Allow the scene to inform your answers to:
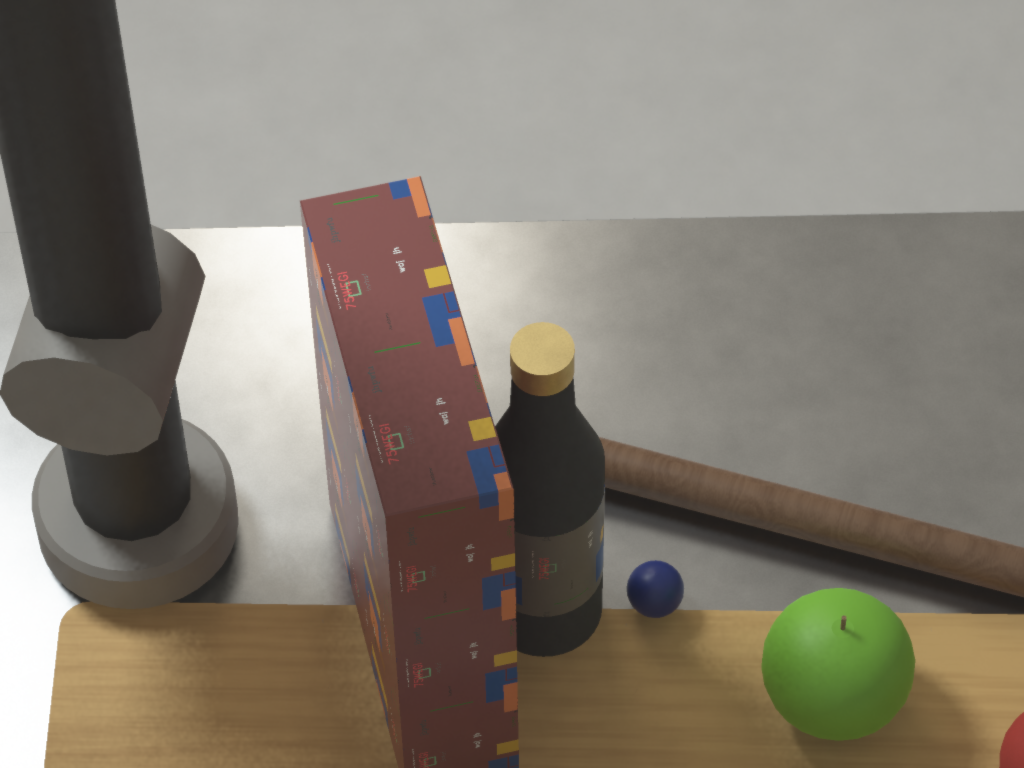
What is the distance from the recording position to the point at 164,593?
182.7cm

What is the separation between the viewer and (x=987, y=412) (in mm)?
1905

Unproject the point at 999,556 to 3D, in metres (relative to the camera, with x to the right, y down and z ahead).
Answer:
(0.249, 0.088, 1.821)

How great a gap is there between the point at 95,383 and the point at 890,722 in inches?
17.28

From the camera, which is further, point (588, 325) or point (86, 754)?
point (588, 325)

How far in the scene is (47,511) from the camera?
183.2 cm

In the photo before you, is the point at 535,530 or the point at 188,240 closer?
the point at 535,530

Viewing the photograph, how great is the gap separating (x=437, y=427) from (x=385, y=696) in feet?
0.762

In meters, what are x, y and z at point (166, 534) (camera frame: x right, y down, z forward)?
(-0.177, 0.077, 1.823)

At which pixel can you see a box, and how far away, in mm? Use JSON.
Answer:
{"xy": [414, 477], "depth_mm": 1569}

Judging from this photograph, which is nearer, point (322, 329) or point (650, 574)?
point (322, 329)

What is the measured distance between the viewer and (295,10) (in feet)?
9.821

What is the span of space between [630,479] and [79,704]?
12.08 inches

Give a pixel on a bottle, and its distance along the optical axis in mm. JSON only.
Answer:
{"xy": [553, 495], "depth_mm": 1701}

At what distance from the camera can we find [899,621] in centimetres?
176.7

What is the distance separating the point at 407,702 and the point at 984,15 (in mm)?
1437

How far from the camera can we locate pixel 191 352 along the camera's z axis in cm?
193.3

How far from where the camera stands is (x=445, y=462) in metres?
1.573

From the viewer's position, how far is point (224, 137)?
9.570 ft
